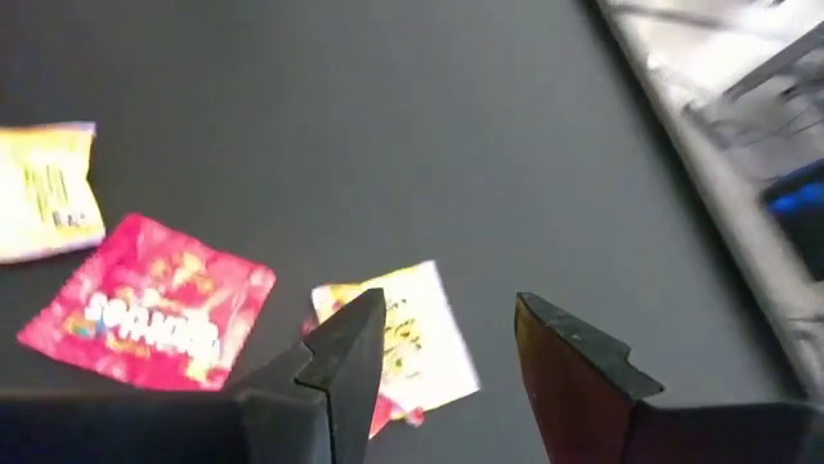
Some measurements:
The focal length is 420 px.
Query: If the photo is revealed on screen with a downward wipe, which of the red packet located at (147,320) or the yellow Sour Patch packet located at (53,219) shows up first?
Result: the yellow Sour Patch packet
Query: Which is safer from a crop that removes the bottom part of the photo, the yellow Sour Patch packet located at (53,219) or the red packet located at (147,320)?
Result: the yellow Sour Patch packet
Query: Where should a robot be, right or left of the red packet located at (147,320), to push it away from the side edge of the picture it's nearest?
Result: left
